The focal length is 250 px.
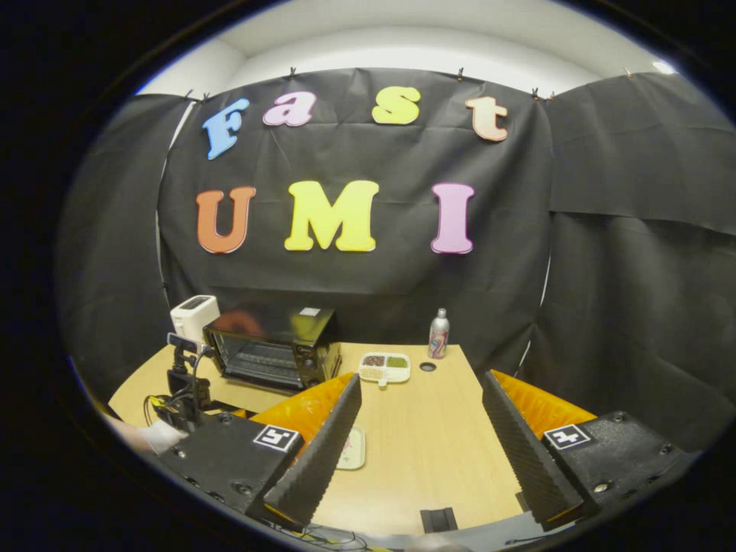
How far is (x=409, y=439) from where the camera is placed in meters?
0.416

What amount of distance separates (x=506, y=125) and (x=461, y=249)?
0.659 m

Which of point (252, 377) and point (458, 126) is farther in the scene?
point (458, 126)

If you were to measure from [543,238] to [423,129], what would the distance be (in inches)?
27.06

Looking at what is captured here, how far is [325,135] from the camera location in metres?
0.815

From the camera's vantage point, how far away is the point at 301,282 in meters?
0.923

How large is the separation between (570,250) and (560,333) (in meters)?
0.360

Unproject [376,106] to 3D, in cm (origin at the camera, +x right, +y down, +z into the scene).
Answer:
(-1.6, -78.5, 77.1)

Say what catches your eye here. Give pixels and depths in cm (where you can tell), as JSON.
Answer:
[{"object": "oven", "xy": [275, 346]}, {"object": "plate", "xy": [353, 448], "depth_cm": 39.7}, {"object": "divided snack dish", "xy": [383, 366], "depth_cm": 70.9}]

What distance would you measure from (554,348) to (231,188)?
4.803 ft

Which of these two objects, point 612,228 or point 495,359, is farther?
point 495,359

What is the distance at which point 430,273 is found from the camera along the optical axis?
2.891ft

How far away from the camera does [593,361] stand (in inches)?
18.65

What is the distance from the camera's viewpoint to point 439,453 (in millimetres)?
359

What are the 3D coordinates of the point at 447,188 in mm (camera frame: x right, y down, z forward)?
(275, -368, 804)

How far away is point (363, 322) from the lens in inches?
37.56

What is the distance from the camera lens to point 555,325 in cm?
70.4
